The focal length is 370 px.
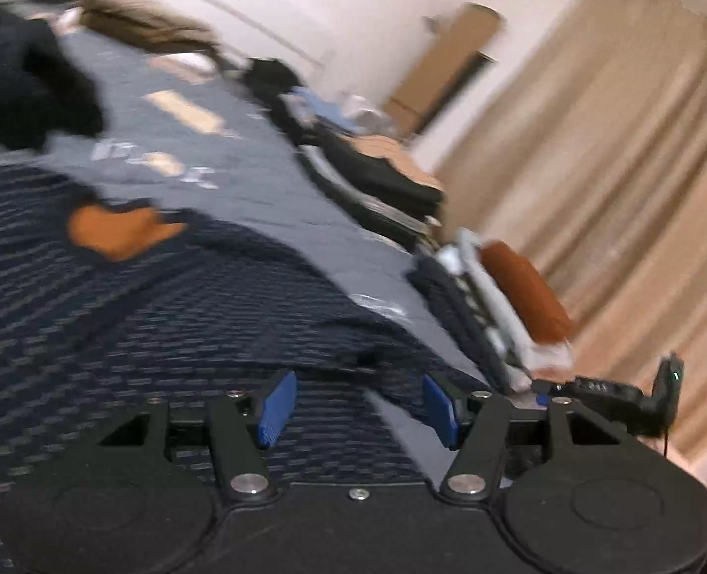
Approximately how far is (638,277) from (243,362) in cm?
141.3

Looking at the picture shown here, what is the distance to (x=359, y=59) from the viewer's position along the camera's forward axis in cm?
179.6

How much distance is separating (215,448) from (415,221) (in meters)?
0.878

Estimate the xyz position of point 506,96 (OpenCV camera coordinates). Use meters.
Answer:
(0.772, -0.972, 1.591)

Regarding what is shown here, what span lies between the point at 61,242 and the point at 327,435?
0.261 m

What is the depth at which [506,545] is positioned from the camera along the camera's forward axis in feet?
0.141

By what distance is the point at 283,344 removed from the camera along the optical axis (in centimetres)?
30.3

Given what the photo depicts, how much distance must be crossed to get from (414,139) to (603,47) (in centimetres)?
121.0

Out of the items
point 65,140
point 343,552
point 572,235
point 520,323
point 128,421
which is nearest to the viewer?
point 343,552

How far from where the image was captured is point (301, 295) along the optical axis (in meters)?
0.391

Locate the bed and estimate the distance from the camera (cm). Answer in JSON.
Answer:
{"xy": [230, 169], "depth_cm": 61.1}

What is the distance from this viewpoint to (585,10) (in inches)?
50.49

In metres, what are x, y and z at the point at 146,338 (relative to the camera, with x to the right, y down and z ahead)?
(-0.141, 0.035, 0.222)

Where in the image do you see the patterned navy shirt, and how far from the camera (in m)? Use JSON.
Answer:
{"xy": [101, 347], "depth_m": 0.190}

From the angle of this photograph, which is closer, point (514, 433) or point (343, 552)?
point (343, 552)

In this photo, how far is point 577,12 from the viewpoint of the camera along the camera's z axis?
51.90 inches

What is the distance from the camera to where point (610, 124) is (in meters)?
1.215

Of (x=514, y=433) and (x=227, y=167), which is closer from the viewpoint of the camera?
(x=514, y=433)

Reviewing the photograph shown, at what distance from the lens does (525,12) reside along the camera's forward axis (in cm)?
154.6
